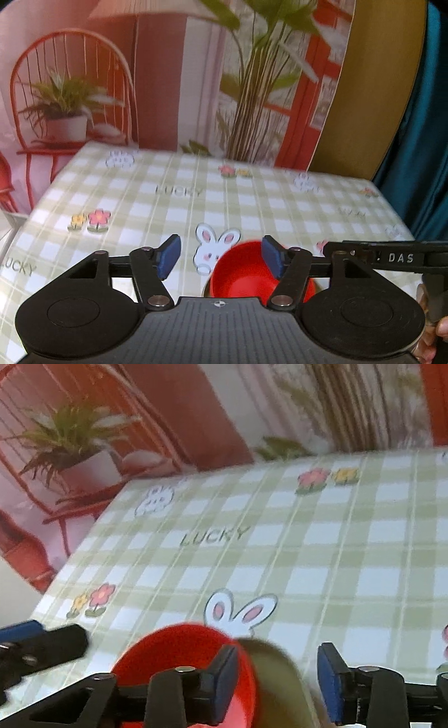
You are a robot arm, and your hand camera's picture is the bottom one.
Q: From where this photo was taken, how far away is the spot at (390, 727)?
a: 3.4 cm
b: 6.2 cm
A: b
Q: Does the spot at (295, 368) sit beyond the 20 cm mark from the camera?
a: No
b: Yes
A: b
Q: How far off is the spot at (295, 368) from the spot at (261, 595)?
a: 155.6 cm
b: 90.2 cm
c: 52.3 cm
d: 30.3 cm
A: d
